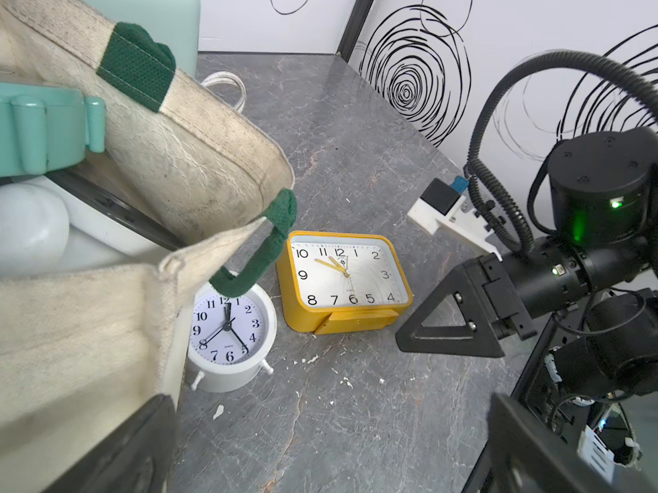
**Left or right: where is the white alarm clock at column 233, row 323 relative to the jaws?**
I'd say left.

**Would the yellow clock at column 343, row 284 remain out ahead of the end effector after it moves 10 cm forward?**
yes

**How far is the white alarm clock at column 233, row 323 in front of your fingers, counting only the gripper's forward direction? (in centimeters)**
Around 16.8 cm forward.

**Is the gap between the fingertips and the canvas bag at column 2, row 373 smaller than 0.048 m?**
no

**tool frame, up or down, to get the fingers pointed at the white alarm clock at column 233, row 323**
Shift down.

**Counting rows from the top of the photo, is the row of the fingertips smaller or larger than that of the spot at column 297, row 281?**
The row number is larger for the fingertips.

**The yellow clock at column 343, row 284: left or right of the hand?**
Right, as far as I can tell.

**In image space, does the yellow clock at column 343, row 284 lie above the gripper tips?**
Yes.

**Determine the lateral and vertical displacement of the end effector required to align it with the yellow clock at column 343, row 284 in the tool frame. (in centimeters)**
Go 1.3 cm right and 15.1 cm down.

